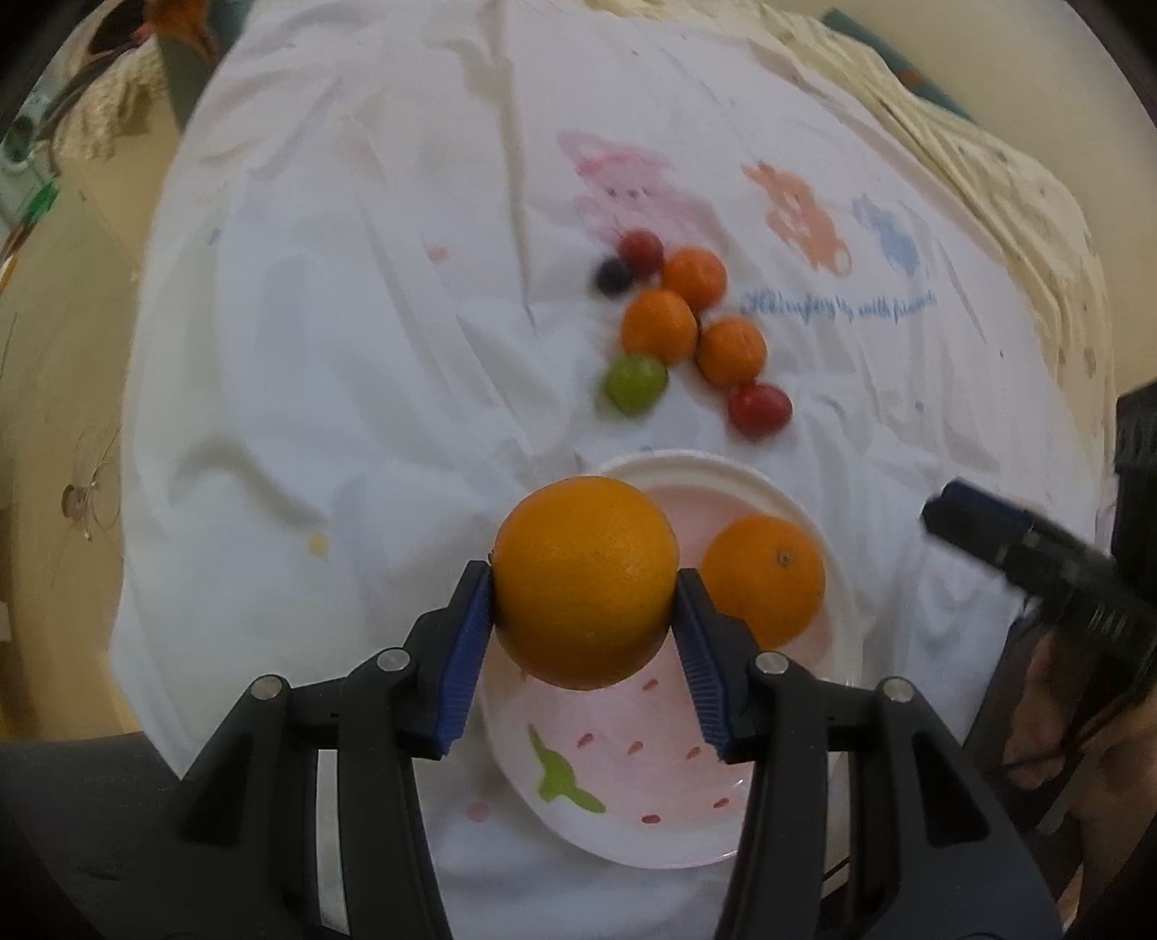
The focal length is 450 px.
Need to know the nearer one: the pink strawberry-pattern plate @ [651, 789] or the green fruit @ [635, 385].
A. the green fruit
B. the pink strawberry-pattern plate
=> B.
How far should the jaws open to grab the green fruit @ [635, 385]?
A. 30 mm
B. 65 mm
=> A.
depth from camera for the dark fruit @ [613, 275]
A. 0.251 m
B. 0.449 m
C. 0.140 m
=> A.
